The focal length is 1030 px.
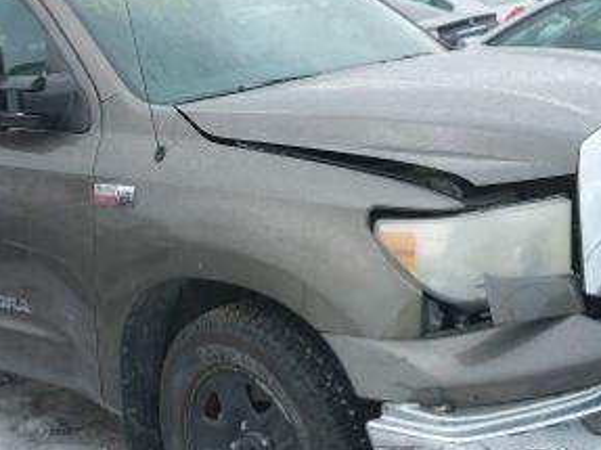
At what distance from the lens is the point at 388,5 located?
456 cm

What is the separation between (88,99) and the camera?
3232mm

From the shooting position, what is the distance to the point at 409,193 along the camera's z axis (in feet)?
8.49

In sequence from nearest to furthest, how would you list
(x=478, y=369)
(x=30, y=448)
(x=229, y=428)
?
1. (x=478, y=369)
2. (x=229, y=428)
3. (x=30, y=448)

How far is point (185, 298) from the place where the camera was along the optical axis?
3.15m

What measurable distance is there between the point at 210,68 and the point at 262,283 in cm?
94

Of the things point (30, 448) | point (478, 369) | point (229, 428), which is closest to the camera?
point (478, 369)

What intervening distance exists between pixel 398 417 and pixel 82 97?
4.78 feet

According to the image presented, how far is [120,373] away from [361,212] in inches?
43.7

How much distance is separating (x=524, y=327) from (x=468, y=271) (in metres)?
0.19

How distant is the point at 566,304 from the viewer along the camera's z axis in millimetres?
2533

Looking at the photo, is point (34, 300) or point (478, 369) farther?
point (34, 300)

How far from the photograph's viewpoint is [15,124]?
3.25 m

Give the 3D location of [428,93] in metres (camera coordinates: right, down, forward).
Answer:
(0.35, -0.37, 2.97)

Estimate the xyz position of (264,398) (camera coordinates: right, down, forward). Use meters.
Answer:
(-0.10, 0.50, 2.95)

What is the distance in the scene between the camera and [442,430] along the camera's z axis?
251 centimetres

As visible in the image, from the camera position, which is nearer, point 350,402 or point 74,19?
point 350,402

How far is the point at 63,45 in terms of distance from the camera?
3.35m

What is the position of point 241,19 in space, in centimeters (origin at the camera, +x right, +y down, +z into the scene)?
(-21, -73, 369)

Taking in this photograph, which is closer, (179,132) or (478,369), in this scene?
(478,369)

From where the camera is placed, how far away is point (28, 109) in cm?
318

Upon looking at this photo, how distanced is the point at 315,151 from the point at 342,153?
0.28 feet

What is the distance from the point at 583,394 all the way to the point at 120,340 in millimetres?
1421
